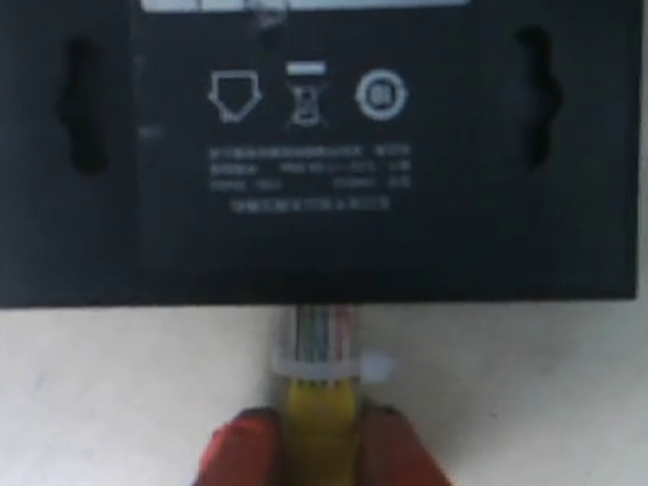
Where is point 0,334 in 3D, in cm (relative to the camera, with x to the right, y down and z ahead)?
(-5.0, 1.4, 12.5)

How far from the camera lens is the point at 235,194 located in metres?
0.10

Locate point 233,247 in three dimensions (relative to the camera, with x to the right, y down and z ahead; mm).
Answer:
(-11, 0, 95)

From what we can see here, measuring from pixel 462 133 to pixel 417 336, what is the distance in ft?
0.14

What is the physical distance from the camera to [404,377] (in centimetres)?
12.7

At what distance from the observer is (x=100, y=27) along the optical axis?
0.09 m

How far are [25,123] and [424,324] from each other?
6.5 cm

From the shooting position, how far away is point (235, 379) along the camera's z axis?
126 millimetres

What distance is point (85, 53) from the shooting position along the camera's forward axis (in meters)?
0.09

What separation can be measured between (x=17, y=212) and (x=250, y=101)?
30 mm

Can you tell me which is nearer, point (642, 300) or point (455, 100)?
point (455, 100)

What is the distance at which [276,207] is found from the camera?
95 mm

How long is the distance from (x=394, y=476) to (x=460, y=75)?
47mm

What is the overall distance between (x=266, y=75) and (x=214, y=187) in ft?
0.05

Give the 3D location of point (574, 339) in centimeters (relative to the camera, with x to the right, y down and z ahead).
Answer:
(3.9, 1.5, 12.7)

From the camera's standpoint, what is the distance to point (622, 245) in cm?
9.6

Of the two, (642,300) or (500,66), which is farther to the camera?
(642,300)

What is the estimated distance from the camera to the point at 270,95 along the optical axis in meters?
0.09

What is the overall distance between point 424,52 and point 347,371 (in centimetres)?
4.6

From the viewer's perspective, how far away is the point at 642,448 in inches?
5.06
